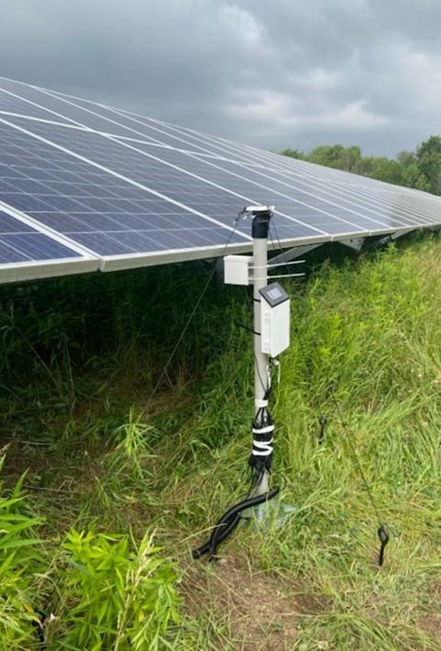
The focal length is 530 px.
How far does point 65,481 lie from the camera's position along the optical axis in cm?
350

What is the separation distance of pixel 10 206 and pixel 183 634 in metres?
2.33

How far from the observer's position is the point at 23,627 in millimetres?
2023

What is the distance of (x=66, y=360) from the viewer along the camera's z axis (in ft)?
16.2

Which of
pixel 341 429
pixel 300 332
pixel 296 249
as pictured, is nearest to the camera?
pixel 341 429

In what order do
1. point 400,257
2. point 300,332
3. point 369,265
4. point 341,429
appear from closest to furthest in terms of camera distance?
point 341,429 < point 300,332 < point 369,265 < point 400,257

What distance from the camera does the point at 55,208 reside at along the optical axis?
123 inches

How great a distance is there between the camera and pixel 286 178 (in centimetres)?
923

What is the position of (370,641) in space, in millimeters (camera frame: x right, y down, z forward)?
(712, 1503, 2525)

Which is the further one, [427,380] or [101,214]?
[427,380]

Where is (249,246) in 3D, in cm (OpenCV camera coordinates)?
(21, -57, 382)

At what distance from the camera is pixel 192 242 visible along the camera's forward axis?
341 cm

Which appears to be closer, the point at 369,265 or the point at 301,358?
the point at 301,358

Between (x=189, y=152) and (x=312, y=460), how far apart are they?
5.47m

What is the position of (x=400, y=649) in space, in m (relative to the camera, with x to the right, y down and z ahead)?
(0.85, 1.54, 2.52)

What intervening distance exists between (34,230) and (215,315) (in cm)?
250

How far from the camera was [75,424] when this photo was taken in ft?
13.7

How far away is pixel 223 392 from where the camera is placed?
425 centimetres

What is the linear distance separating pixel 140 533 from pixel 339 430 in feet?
5.77

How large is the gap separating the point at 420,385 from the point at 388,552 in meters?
2.09

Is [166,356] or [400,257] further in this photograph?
[400,257]

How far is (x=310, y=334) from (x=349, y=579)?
239cm

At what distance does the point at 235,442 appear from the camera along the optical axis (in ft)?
12.4
